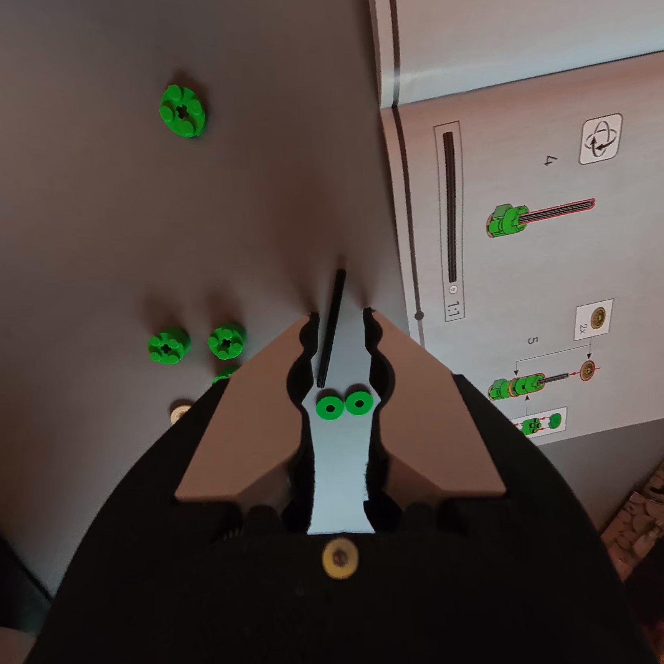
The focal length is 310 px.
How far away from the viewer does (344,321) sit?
15.7 centimetres

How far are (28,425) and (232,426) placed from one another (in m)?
0.16

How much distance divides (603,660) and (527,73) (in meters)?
0.17

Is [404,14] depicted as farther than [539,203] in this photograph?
No

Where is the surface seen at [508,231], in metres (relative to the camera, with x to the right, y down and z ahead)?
(0.083, -0.047, 0.143)

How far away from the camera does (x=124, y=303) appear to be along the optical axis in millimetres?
149

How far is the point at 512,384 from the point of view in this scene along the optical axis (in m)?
0.17

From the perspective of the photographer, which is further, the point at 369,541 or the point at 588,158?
the point at 588,158

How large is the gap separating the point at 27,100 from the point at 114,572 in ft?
0.53

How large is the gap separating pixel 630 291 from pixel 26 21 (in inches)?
11.00

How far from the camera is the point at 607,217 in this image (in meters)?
0.14

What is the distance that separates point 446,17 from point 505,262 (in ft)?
0.32

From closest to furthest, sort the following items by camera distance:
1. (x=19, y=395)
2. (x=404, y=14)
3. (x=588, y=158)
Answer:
(x=404, y=14) → (x=588, y=158) → (x=19, y=395)

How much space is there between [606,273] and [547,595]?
0.17m

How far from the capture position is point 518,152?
5.14 inches

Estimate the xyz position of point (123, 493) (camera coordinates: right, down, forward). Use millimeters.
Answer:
(-43, 34, 65)

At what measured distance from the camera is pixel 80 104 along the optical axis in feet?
0.41

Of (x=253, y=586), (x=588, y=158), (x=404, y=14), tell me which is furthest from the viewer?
(x=588, y=158)

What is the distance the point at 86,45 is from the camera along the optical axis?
11.8cm

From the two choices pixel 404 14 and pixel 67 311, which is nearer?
pixel 404 14

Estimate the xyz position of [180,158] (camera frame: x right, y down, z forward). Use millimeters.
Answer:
(-61, -70, 131)

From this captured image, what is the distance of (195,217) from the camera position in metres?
0.14

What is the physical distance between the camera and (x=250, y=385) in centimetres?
9.3
